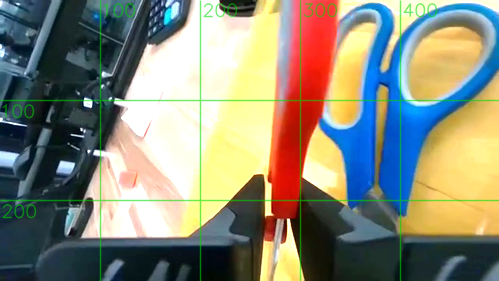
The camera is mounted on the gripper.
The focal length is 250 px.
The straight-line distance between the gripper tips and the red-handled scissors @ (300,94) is 6.4 centimetres.
